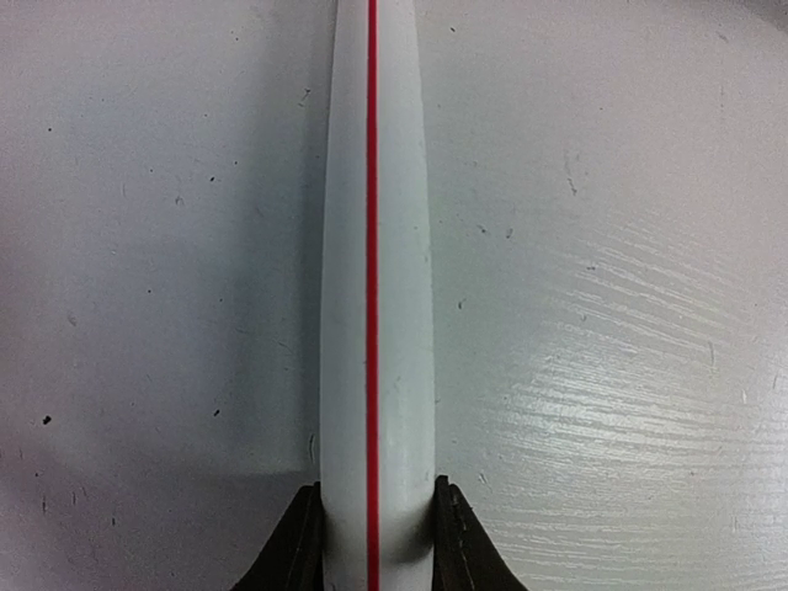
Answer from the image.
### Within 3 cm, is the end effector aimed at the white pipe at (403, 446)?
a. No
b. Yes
b

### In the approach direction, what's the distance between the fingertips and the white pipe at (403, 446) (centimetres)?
0.6 cm

